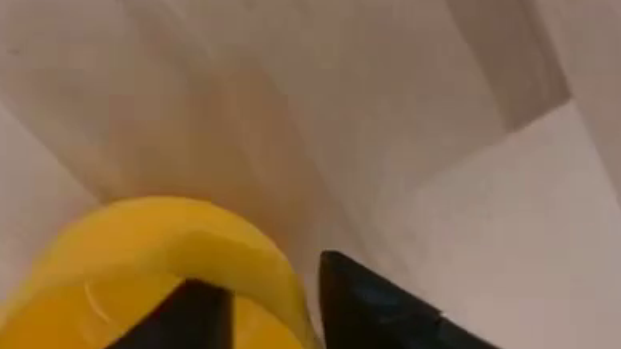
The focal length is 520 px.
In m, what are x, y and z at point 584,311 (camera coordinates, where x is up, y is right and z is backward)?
(-0.034, 0.068, -0.141)

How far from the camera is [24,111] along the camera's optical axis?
98 mm

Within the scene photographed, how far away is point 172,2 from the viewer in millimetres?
93

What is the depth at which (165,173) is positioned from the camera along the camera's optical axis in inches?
4.28

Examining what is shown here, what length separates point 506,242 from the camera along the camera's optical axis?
128 mm

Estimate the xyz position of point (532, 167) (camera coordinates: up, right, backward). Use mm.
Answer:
(1, 46, -119)

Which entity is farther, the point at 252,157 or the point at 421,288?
the point at 421,288

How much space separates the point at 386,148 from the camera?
0.11 m

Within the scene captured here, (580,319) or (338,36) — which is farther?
(580,319)

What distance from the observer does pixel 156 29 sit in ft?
0.31

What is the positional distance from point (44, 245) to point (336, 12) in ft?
0.27

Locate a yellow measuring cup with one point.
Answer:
(93,288)

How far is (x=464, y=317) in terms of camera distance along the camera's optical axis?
13.8 cm

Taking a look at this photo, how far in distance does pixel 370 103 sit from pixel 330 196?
0.073 feet

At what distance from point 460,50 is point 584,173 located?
0.04 meters

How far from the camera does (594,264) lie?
13.4 cm

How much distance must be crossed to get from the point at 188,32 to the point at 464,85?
5.5 centimetres
